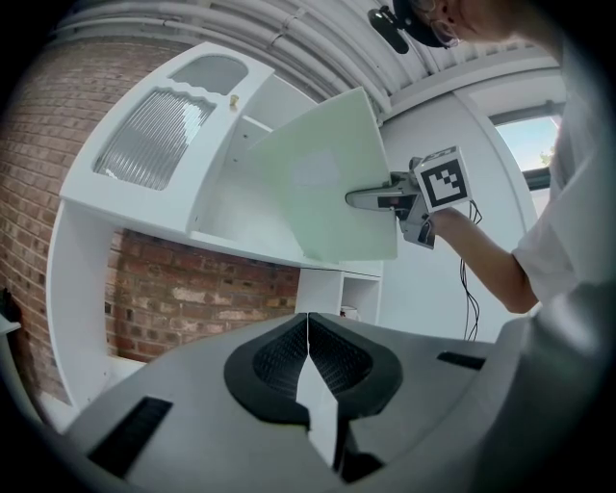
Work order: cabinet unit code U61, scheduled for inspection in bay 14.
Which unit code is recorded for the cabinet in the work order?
The recorded cabinet unit code is U61.
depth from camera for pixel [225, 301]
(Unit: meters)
0.50 metres
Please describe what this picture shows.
A fisheye view from a gripper shows a person using another hand-held gripper, which bears a black-and-white marker, beside a white cabinet against a brick wall.
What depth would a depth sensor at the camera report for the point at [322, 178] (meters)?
0.25 metres
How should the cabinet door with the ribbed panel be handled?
Gently, to avoid cracking the panel.
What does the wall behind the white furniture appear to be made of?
The wall appears to be made of reddish-brown brick.
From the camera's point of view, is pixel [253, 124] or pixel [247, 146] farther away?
pixel [247, 146]
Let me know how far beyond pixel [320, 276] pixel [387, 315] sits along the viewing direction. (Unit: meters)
0.28 metres
